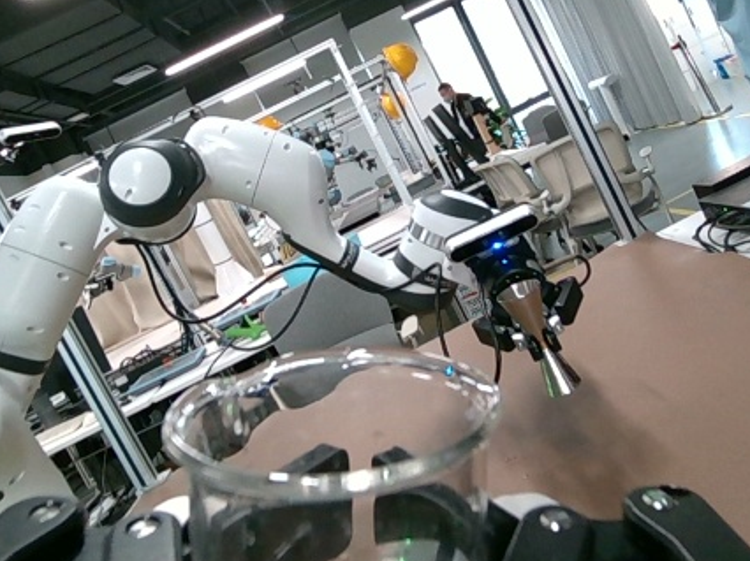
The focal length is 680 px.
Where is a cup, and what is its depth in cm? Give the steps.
Position in the image: (389, 524)
Edge pixels: (191, 488), (483, 488)
Apparent size = 483 - 191 = 292 px
Real size: about 4.5 cm
Distance from the camera = focal length * real size / apparent size = 680 * 4.5 / 292 = 10.5 cm
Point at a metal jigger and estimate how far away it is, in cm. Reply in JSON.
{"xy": [522, 299], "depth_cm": 76.2}
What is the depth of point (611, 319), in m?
1.09
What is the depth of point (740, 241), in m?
1.15
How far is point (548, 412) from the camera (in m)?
0.90
